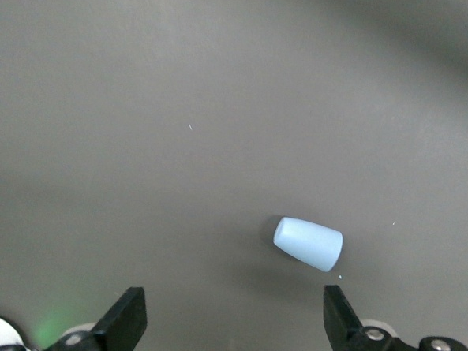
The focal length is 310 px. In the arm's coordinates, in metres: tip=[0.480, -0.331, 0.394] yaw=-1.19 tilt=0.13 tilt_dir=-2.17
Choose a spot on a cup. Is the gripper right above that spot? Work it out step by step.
Cup: at (308, 242)
Spot straight below the gripper: (232, 181)
Error right in the image ~ 0.126 m
Error up in the image ~ -0.097 m
Image right, in the arm's axes = (cos(yaw), sin(yaw)) = (cos(-1.19), sin(-1.19)) = (0.372, -0.928)
Image up, in the arm's axes = (-sin(yaw), cos(yaw)) = (0.928, 0.372)
Move = error right * image right + error up * image up = 0.126 * (0.372, -0.928) + (-0.097) * (0.928, 0.372) = (-0.043, -0.153) m
Goal = tip + move = (0.480, -0.331) + (-0.043, -0.153) = (0.437, -0.484) m
Distance to move = sqrt((-0.043)**2 + (-0.153)**2) = 0.159 m
Lined up (within 0.02 m)? 0.159 >= 0.02, so no
